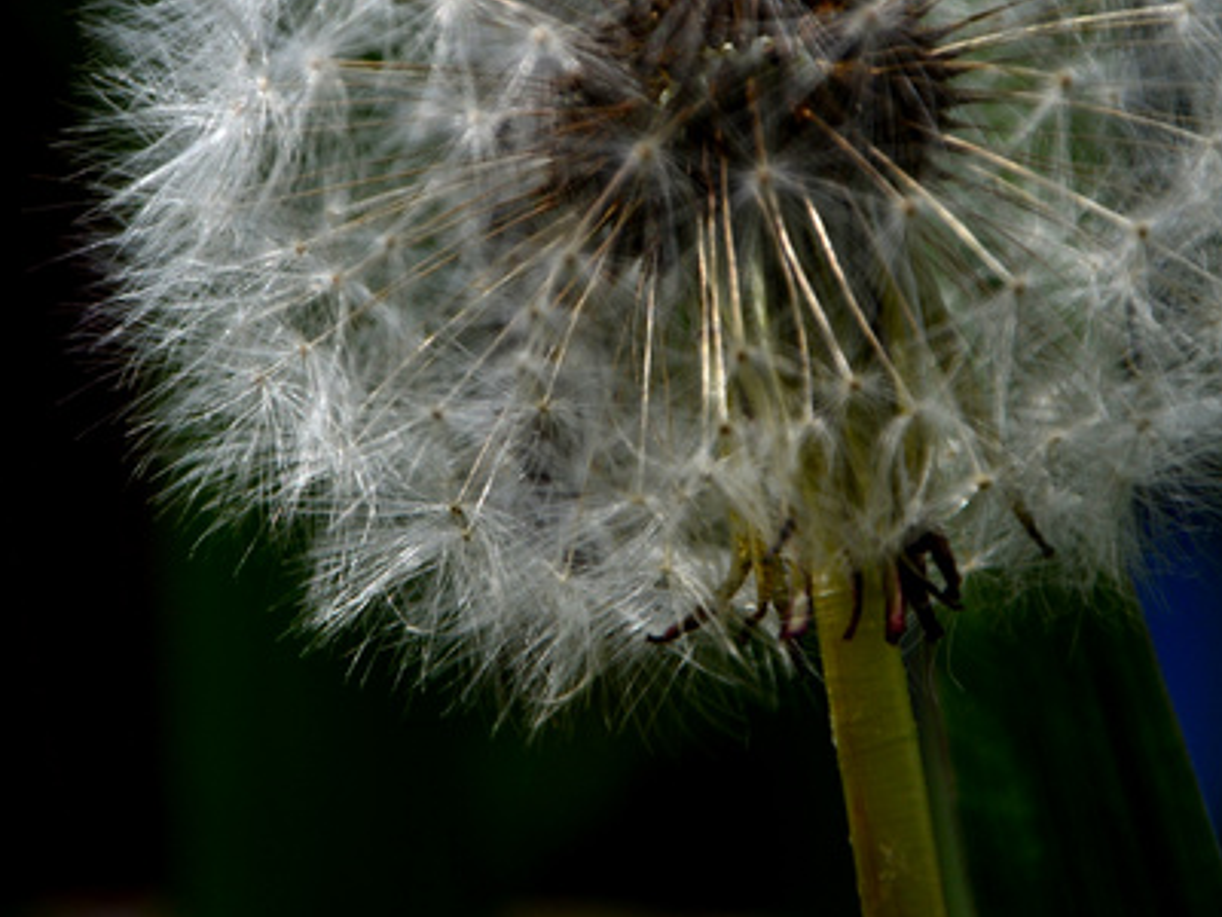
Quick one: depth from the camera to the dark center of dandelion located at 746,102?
0.09 m.
